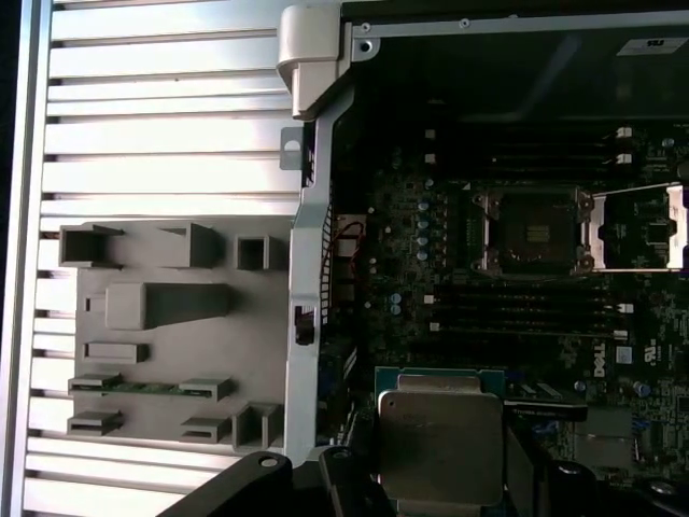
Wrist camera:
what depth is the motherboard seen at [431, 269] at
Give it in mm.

358 mm

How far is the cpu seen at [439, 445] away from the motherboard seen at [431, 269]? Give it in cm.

22 cm

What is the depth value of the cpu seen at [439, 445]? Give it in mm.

148 mm

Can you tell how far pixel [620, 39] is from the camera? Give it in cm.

23 cm

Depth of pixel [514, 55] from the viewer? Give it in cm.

25 cm

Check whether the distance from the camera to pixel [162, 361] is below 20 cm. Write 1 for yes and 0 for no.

0

